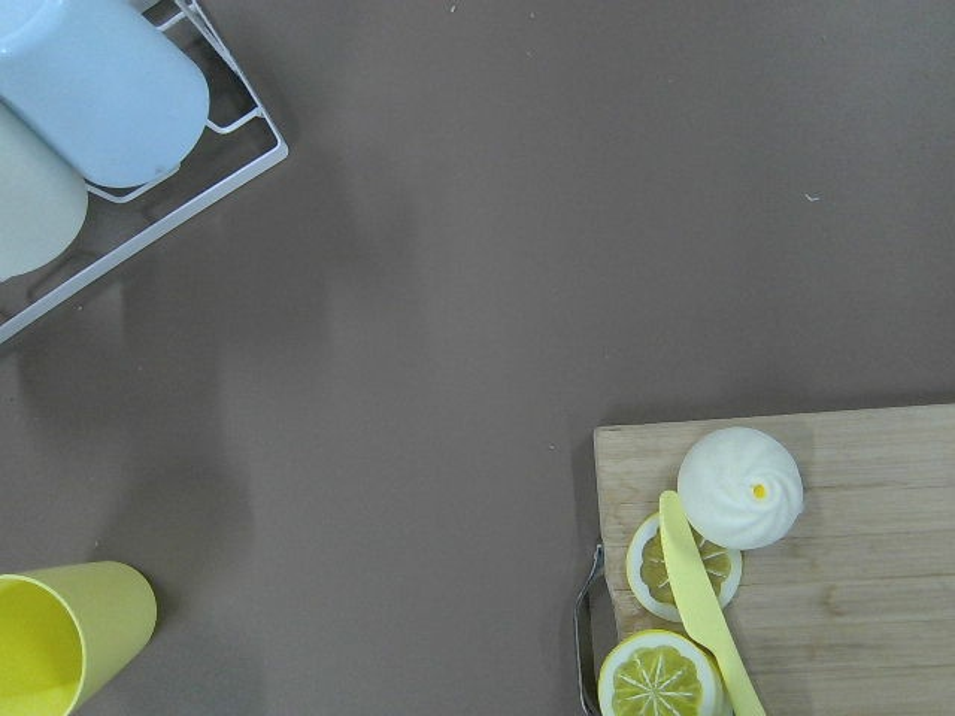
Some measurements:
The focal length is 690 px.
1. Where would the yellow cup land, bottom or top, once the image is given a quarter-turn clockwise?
top
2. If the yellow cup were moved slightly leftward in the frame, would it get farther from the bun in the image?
yes
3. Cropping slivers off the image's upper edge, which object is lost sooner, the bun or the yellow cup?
the bun
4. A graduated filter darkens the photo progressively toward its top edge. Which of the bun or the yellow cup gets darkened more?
the bun
